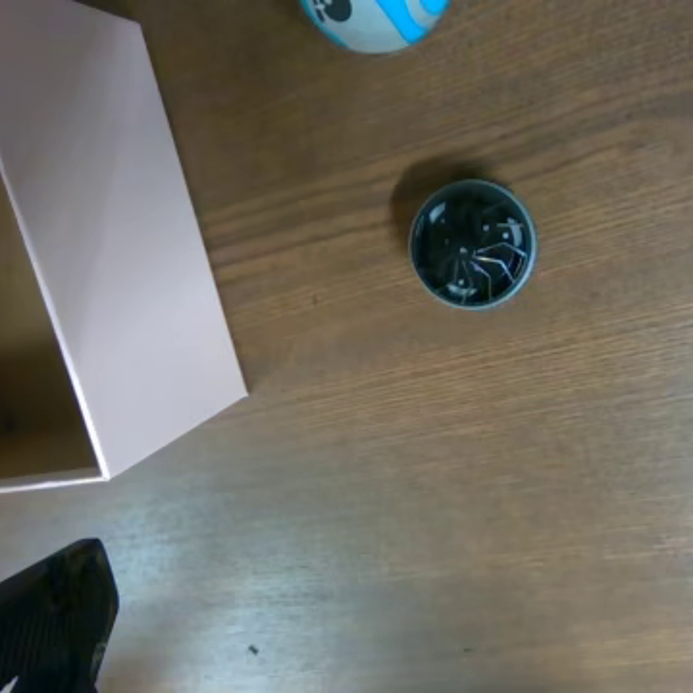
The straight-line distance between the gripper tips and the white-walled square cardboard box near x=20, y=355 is 35.5 centimetres.
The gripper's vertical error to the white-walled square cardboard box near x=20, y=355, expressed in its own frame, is 8.5 centimetres down.
